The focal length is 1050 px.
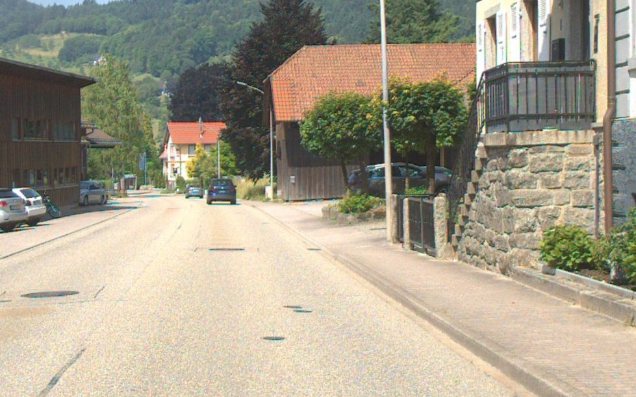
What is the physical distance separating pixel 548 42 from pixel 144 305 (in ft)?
26.7

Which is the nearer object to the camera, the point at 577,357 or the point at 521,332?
the point at 577,357

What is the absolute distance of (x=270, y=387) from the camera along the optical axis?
7.94 metres

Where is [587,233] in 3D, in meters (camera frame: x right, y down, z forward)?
(3.75, 0.46, 15.10)

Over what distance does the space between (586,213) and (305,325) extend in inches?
219

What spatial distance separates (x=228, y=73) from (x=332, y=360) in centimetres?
6854

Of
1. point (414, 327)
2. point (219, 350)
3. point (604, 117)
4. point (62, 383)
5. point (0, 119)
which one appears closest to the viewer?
point (62, 383)

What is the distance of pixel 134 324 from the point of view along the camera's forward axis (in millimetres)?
11127

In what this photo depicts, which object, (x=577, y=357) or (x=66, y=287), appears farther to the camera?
(x=66, y=287)

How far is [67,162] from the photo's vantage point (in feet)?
188

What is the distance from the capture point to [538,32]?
58.1 feet

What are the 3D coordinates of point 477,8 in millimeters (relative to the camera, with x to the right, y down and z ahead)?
(3216, -3671, 21578)

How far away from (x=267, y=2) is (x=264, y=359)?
228 feet

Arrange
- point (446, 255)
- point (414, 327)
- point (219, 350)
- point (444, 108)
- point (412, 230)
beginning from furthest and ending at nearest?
point (444, 108) → point (412, 230) → point (446, 255) → point (414, 327) → point (219, 350)

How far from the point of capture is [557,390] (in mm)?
7742

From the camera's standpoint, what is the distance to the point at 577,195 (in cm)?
1510

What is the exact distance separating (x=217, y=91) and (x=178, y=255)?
5777cm

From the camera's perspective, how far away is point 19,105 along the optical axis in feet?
165

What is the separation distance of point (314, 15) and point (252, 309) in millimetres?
66033

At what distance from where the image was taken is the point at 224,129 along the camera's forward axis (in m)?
75.0

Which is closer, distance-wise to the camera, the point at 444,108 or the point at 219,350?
the point at 219,350

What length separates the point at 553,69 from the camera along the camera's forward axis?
1509 cm

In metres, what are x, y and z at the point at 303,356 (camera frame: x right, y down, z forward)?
(-0.14, 1.33, 9.32)
